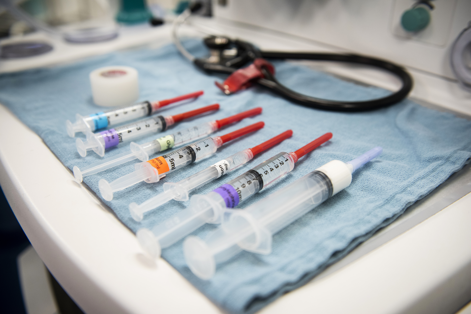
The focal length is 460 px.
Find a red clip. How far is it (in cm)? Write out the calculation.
Location: (245, 76)
Endpoints: (221, 89), (270, 63)
Span in pixels = sqrt((270 - 221)^2 + (89 - 63)^2) = 55 px
True span: about 5.5 cm
Distance = focal length * true span / span in pixels = 460 * 5.5 / 55 = 46.0 cm
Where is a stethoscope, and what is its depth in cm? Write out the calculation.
Location: (264, 70)
Endpoints: (175, 45), (405, 96)
Span in pixels = sqrt((405 - 175)^2 + (96 - 45)^2) = 236 px
True span: about 23.8 cm
Distance = focal length * true span / span in pixels = 460 * 23.8 / 236 = 46.4 cm
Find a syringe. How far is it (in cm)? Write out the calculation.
Location: (269, 216)
Endpoints: (189, 265), (381, 148)
Span in pixels = sqrt((381 - 189)^2 + (265 - 148)^2) = 225 px
True span: about 14.1 cm
Distance = focal length * true span / span in pixels = 460 * 14.1 / 225 = 28.8 cm
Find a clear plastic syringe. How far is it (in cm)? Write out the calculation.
Location: (222, 199)
Endpoints: (142, 247), (330, 134)
Span in pixels = sqrt((330 - 142)^2 + (247 - 134)^2) = 219 px
True span: about 14.1 cm
Distance = focal length * true span / span in pixels = 460 * 14.1 / 219 = 29.6 cm
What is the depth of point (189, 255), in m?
0.264
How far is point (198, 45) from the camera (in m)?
0.554
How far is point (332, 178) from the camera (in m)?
0.310
